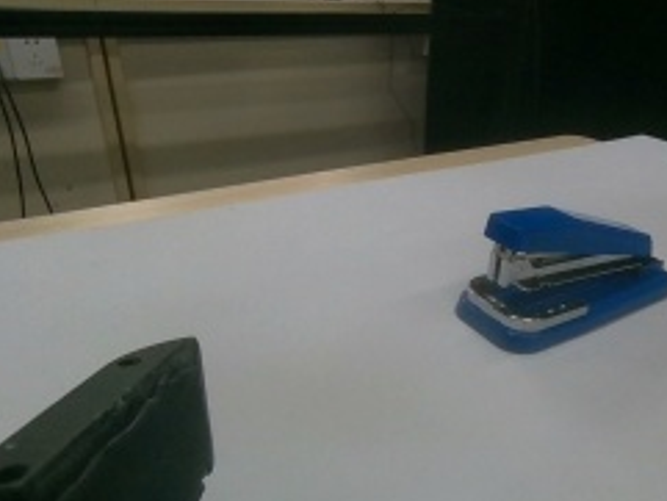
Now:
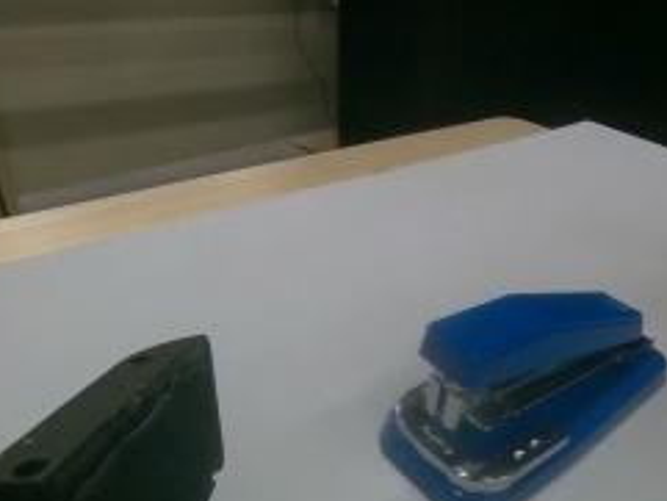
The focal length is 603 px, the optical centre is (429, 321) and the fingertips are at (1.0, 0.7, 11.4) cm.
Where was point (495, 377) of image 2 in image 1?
[532, 245]
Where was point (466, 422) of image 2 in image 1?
[513, 285]
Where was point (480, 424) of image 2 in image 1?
[522, 287]
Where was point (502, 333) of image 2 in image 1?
[539, 220]
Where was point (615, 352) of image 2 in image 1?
[629, 262]
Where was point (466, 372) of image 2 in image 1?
[512, 238]
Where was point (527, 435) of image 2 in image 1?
[558, 303]
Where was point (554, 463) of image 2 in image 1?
[579, 323]
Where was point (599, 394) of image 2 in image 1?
[616, 290]
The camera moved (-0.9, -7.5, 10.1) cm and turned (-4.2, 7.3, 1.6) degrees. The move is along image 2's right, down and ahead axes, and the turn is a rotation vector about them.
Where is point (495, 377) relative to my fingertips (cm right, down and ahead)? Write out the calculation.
Match in image 1: (532, 245)
Lens distortion: small
With the camera's turn undone = (532, 245) rotated by (4.2, -7.3, -1.6) degrees = (452, 199)
Shift in y = 199 - 377 = -178 px
Pixels from centre = 199 - 321 = -122 px
Depth = (focal length × move down - pixels from centre × move ahead) / shift = (603 × (-7.5) - (-122) × 10.1) / (-178) = (-4522.5 - (-1232.2)) / (-178) = -3290.3 / (-178) = 18.5 cm
Right of the camera = (x - centre x) × depth / focal length = (495 - 429) × 18.5 / 603 = 2.0 cm
Down from the camera = (y - centre y) × depth / focal length = (377 - 321) × 18.5 / 603 = 1.7 cm
From the fingertips = (right, down, depth) - fingertips = (2.0, 1.7, 18.5) - (1.0, 0.7, 11.4) = (1.0, 1.0, 7.1) cm
Between the fingers? no
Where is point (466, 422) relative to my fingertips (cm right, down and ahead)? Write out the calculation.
Match in image 1: (513, 285)
Lens distortion: small
With the camera's turn undone = (513, 285) rotated by (4.2, -7.3, -1.6) degrees = (434, 240)
Shift in y = 240 - 422 = -182 px
Pixels from centre = 240 - 321 = -81 px
Depth = (focal length × move down - pixels from centre × move ahead) / shift = (603 × (-7.5) - (-81) × 10.1) / (-182) = (-4522.5 - (-818.1)) / (-182) = -3704.4 / (-182) = 20.4 cm
Right of the camera = (x - centre x) × depth / focal length = (466 - 429) × 20.4 / 603 = 1.3 cm
Down from the camera = (y - centre y) × depth / focal length = (422 - 321) × 20.4 / 603 = 3.4 cm
From the fingertips = (right, down, depth) - fingertips = (1.3, 3.4, 20.4) - (1.0, 0.7, 11.4) = (0.3, 2.7, 9.0) cm
Between the fingers? no
